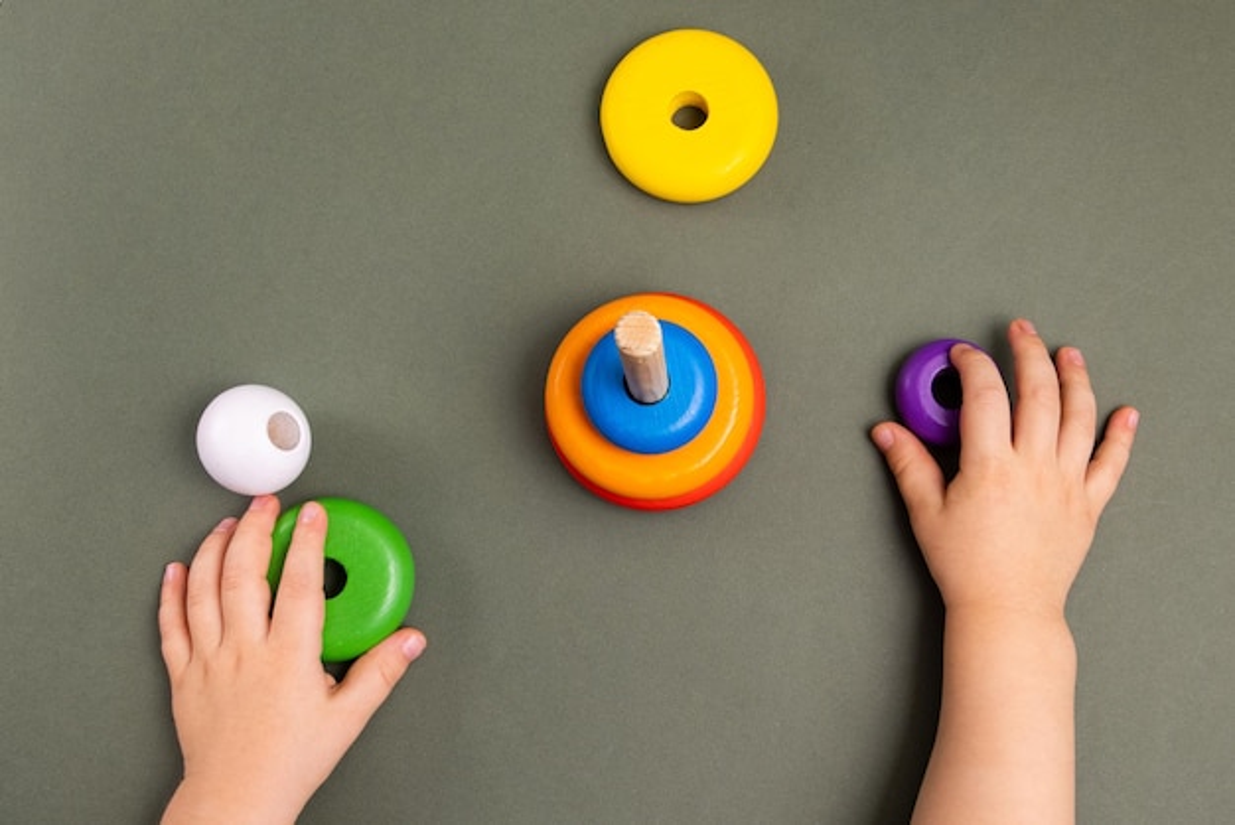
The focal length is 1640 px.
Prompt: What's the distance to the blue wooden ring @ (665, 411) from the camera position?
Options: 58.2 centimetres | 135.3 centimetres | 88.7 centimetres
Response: 58.2 centimetres

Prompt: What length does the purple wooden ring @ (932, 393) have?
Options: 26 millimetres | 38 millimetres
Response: 38 millimetres

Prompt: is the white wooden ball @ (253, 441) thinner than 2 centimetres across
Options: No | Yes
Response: No

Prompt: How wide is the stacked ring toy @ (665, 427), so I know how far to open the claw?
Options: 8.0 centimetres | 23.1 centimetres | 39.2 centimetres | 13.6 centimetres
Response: 8.0 centimetres

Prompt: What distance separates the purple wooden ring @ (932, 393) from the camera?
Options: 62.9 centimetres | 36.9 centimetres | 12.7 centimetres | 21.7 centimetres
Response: 62.9 centimetres

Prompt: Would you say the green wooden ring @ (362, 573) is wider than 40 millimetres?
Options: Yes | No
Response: Yes

